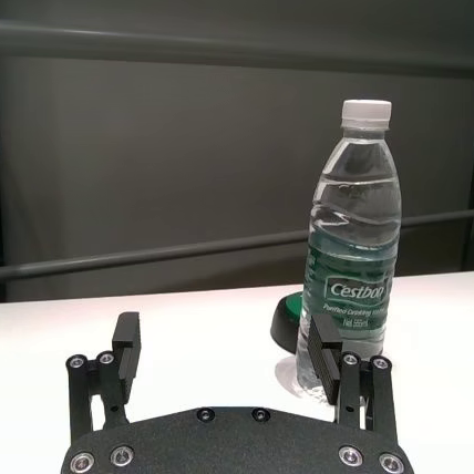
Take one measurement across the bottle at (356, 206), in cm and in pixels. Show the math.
True size ≈ 16.7 cm
Endpoints: (343, 339), (367, 100)
Size in pixels = √((367 − 343)² + (339 − 100)²) = 240 px
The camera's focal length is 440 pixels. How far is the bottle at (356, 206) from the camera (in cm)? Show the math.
Depth = focal length × true size ÷ size in pixels = 440 × 16.7 ÷ 240 = 30.6 cm
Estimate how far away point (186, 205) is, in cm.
97.9
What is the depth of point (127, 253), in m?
0.761
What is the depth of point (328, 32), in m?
1.016
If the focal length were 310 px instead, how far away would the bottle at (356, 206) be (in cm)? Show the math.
Depth = focal length × true size ÷ size in pixels = 310 × 16.7 ÷ 240 = 21.6 cm
